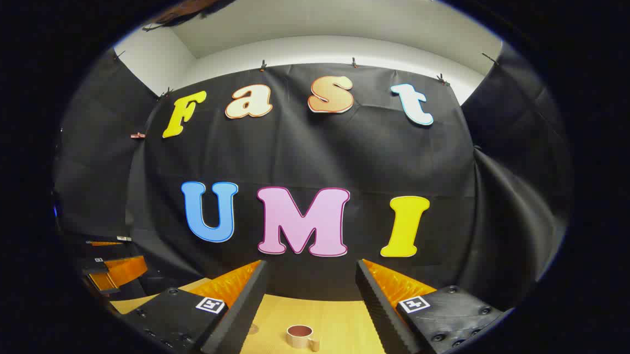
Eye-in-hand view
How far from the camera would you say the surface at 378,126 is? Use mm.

around 713 millimetres

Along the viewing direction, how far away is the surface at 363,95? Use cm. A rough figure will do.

around 76 centimetres

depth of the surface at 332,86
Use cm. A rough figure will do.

around 78 centimetres

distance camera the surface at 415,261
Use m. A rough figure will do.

around 0.60 metres

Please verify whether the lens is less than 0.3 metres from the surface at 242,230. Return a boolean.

false

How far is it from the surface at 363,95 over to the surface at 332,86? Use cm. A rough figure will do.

around 16 centimetres

